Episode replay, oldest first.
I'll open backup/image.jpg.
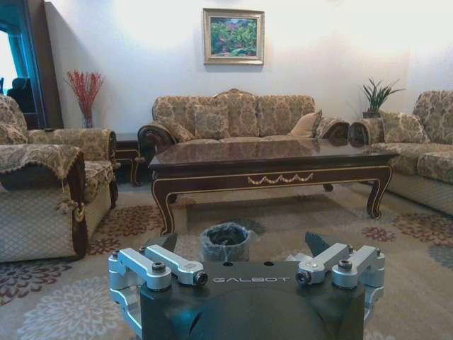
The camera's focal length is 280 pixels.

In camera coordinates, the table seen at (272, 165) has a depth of 1.84 metres.
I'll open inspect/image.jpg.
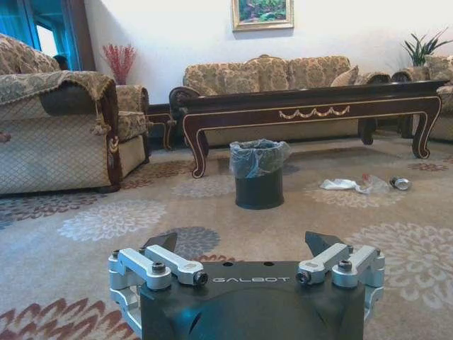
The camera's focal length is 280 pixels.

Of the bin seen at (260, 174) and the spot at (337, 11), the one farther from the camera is the spot at (337, 11).
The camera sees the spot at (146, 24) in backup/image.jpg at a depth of 3.39 metres.
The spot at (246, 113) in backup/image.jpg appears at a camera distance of 3.54 metres.
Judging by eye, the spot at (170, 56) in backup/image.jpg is 3.52 metres from the camera.
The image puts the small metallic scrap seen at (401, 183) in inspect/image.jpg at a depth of 1.29 metres.
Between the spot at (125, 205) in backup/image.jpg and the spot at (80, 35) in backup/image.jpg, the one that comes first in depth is the spot at (125, 205) in backup/image.jpg.
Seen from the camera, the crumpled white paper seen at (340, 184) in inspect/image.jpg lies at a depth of 1.43 metres.
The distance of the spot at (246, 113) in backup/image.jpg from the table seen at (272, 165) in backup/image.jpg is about 1.84 metres.
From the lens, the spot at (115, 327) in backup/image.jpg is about 1.11 metres away.
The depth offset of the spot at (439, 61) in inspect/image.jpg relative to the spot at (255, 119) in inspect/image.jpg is 0.70 metres.
